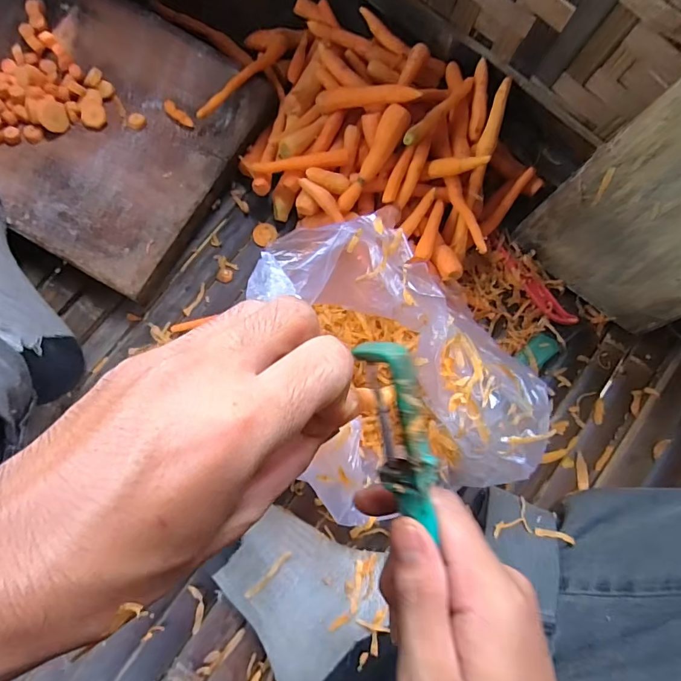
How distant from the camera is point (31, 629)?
0.111 m

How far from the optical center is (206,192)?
0.388 m

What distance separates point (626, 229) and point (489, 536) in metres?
0.267

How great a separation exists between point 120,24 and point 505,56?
341 millimetres

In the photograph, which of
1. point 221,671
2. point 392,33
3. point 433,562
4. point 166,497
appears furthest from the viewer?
point 392,33

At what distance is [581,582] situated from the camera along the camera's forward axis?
326 millimetres

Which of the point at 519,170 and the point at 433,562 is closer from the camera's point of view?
the point at 433,562

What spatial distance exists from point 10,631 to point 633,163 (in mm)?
412

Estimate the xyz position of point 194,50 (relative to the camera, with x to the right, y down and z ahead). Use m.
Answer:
(-0.129, -0.256, 0.398)

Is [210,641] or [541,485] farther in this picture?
[541,485]

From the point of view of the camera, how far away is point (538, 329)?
42.8cm

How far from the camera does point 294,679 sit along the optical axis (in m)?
0.318

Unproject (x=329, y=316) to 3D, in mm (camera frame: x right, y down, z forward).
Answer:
(-9, -19, 369)

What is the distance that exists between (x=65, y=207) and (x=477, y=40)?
384 mm

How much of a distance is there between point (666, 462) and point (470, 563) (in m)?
0.364

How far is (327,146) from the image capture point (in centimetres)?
39.4

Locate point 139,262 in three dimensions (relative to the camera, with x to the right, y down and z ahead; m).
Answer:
(-0.164, -0.063, 0.369)

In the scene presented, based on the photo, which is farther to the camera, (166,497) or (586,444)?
(586,444)

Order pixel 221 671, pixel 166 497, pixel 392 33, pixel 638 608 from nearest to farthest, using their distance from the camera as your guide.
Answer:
1. pixel 166 497
2. pixel 638 608
3. pixel 221 671
4. pixel 392 33

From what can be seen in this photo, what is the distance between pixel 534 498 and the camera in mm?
416

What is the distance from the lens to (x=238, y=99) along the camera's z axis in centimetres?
40.4

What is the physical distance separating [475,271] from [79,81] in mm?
389

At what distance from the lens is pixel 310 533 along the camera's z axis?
1.154 ft
